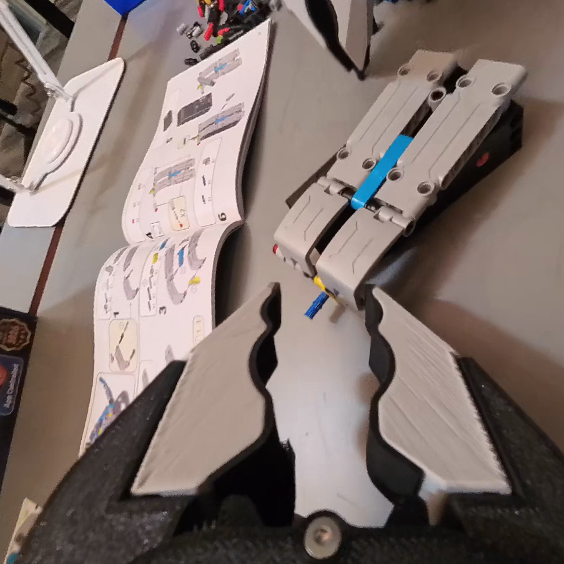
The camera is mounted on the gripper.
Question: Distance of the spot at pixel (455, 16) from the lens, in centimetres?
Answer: Depth: 20.2 cm.

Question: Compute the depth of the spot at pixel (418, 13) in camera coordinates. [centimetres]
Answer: About 22.0 cm.

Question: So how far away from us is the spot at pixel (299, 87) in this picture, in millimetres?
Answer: I'd estimate 264 mm.

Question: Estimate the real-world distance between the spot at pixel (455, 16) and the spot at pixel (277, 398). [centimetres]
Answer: About 24.2 cm.

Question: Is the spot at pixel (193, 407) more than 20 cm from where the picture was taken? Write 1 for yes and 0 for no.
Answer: 0

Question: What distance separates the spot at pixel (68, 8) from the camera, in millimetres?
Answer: 3324 mm from the camera.

